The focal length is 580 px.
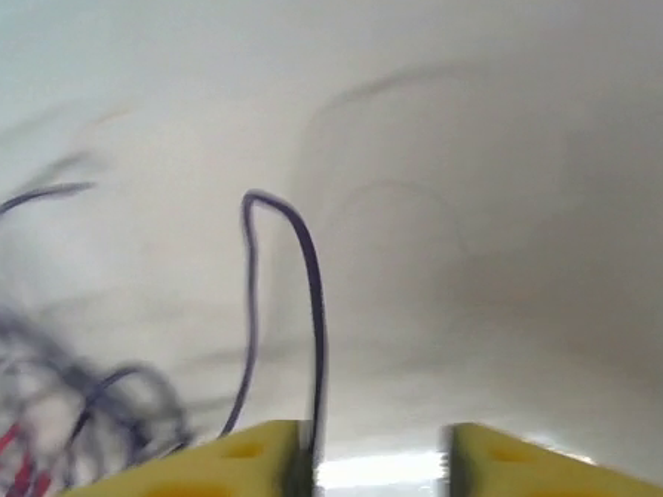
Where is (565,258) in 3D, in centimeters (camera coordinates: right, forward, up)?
(4.3, 10.4, -0.2)

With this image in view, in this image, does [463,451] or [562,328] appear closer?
[463,451]

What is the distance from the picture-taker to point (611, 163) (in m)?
0.098

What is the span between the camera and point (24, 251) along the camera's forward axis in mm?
172

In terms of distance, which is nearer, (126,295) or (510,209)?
(510,209)

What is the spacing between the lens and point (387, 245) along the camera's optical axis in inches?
4.72

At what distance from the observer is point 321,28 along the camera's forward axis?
0.120 m

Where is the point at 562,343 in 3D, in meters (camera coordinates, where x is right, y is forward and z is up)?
(0.043, 0.106, -0.018)

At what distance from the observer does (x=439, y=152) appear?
0.112 meters

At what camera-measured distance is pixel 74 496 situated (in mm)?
70

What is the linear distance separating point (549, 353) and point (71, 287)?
127mm

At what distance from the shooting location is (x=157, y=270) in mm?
150

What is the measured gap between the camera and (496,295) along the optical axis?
0.364 ft

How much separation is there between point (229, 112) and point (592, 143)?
0.255 feet

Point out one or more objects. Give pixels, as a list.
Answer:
- purple strand [309,249]

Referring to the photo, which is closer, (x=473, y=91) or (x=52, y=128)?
(x=473, y=91)

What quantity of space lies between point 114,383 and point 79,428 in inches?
0.89

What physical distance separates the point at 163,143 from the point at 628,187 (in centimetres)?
10.3
